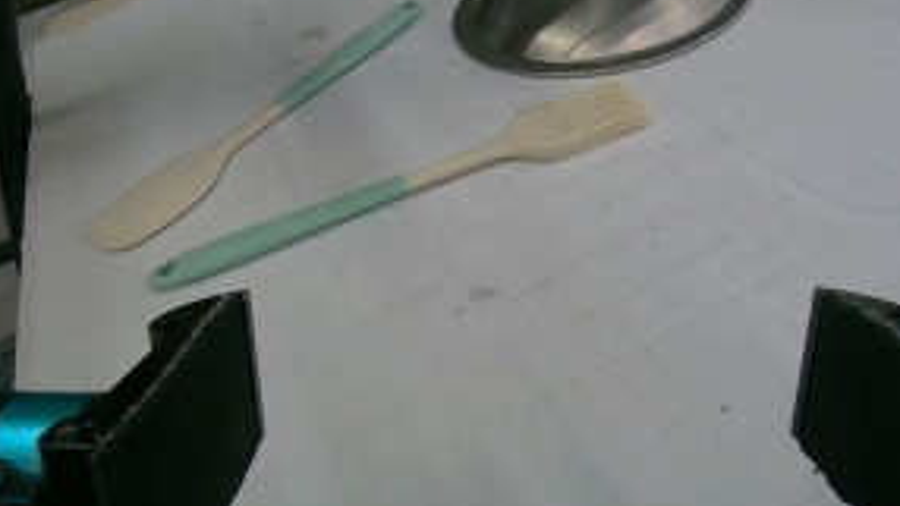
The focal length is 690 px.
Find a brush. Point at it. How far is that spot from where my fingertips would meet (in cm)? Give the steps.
Where the fingertips would meet: at (510, 352), depth ~ 11.2 cm
Brush: at (571, 124), depth ~ 26.7 cm
Ahead = object depth - fingertip depth = 26.7 - 11.2 = 15.5 cm
Right of the fingertips ~ 3.7 cm
Down from the fingertips ~ -7.8 cm
Total distance = sqrt(ahead**2 + right**2 + down**2) = sqrt(15.5**2 + 3.7**2 + (-7.8)**2) = 17.7 cm
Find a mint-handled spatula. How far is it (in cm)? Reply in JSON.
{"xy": [162, 199], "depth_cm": 30.8}
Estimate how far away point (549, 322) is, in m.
0.213
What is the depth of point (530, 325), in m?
0.214
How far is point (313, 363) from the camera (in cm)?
22.3
